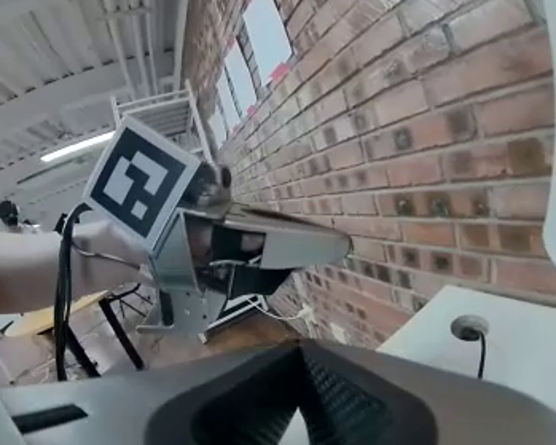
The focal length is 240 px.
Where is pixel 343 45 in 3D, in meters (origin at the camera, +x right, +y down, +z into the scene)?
(0.126, -0.359, 0.408)

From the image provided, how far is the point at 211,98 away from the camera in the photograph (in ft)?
4.509

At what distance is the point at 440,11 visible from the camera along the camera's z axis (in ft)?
0.739

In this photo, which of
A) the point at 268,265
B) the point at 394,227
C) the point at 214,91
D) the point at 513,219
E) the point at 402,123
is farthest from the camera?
the point at 214,91

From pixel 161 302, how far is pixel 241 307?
1.892m

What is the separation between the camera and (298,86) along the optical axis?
1.938 feet

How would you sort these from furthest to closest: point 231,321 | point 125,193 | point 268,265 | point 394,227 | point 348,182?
1. point 231,321
2. point 348,182
3. point 394,227
4. point 268,265
5. point 125,193

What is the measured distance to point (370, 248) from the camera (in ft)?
1.861

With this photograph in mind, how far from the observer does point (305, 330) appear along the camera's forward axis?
1.300m

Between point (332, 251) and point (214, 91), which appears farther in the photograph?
point (214, 91)

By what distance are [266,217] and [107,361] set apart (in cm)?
252.2

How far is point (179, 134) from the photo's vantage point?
2.464m

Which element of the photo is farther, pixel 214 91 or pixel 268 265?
pixel 214 91

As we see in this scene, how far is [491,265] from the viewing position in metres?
0.299

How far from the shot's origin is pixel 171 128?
224.8 centimetres

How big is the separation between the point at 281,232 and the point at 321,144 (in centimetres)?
50.0

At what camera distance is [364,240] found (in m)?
0.581

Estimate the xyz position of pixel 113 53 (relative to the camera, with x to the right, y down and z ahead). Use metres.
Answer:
(-1.869, -1.841, 2.094)

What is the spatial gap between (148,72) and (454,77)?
2.924 meters

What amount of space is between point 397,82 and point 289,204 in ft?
2.001

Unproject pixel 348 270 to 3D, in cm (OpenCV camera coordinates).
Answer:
(20.9, 14.5, 69.6)

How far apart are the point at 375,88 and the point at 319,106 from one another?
7.25 inches

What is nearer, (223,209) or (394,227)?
(223,209)
